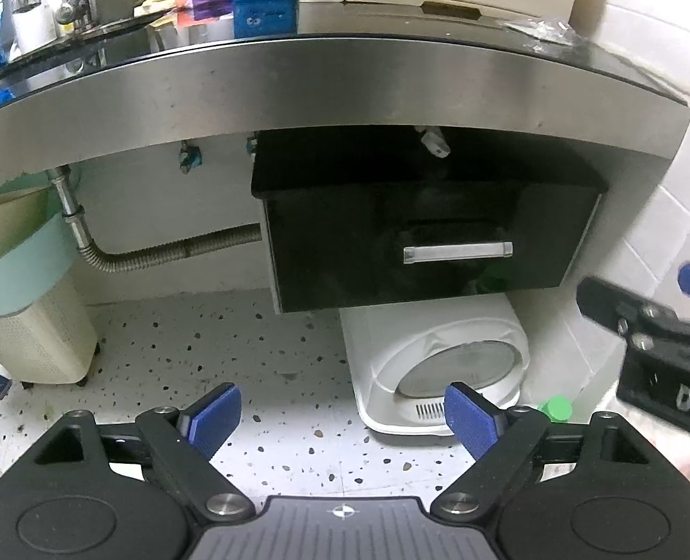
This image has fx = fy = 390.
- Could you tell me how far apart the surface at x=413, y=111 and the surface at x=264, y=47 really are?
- 12.1 cm
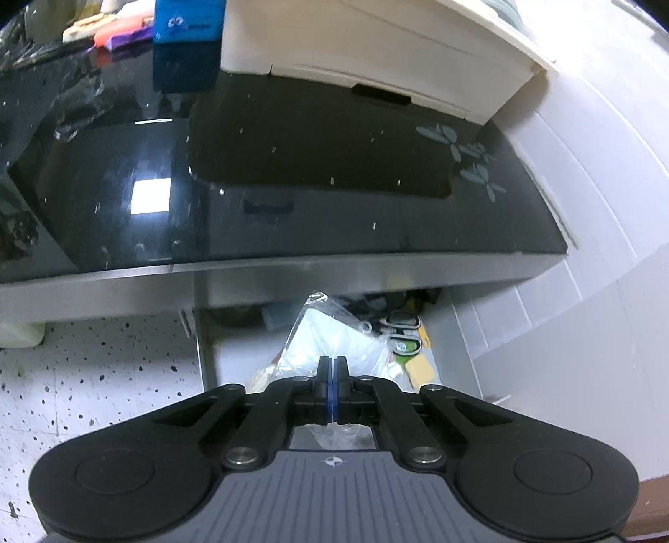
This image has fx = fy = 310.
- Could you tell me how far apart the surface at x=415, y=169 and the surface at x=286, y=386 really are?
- 22.5 cm
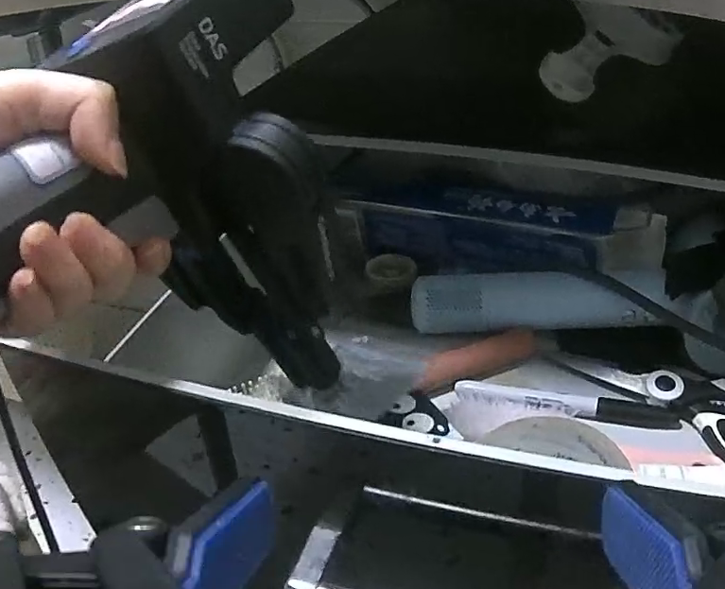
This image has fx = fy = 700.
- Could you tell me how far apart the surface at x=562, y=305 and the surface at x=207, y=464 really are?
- 25.6 cm
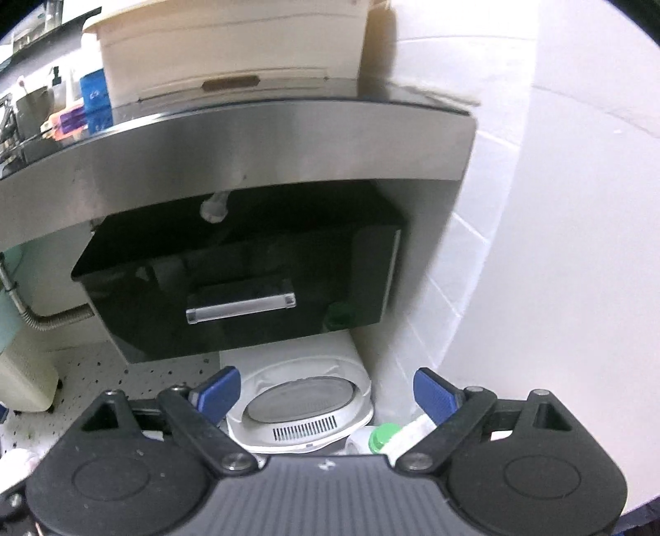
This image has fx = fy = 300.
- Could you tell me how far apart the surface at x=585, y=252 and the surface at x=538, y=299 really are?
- 6.9 cm
